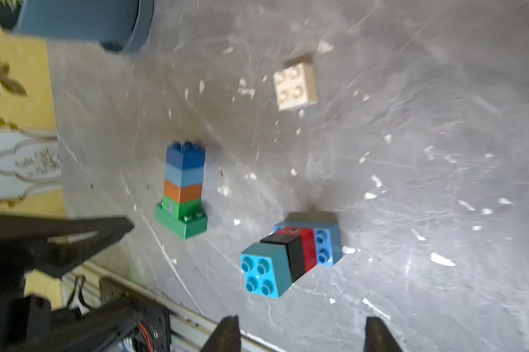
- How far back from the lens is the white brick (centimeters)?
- 27.0 centimetres
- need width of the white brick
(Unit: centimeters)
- 3.6 centimetres
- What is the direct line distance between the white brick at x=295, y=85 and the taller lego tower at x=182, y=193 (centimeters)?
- 19.0 centimetres
